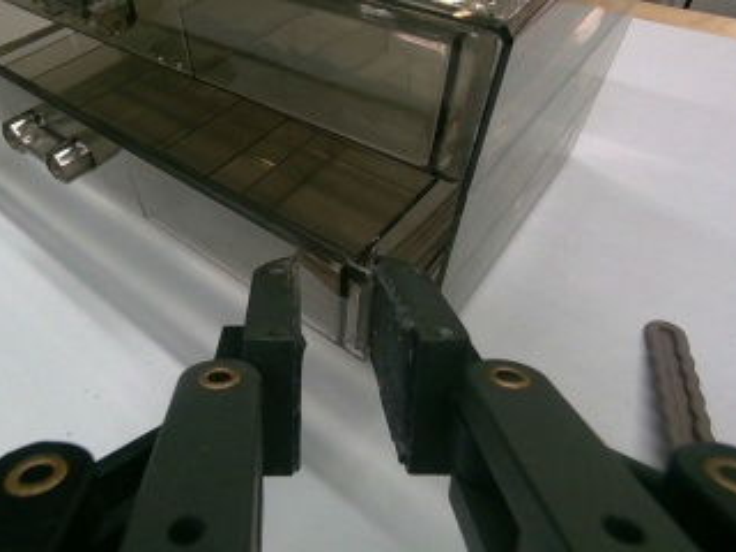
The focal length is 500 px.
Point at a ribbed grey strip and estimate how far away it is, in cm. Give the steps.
Pixel: (677, 385)
Opposite edges: (651, 388), (698, 377)
Size in the image = sqrt((698 - 651)**2 + (388 - 377)**2) = 48 px
Physical size ~ 1.4 cm
Depth = focal length * physical size / size in the image = 500 * 1.4 / 48 = 14.6 cm
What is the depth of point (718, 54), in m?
0.26
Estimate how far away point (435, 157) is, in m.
0.10
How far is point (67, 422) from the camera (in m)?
0.15
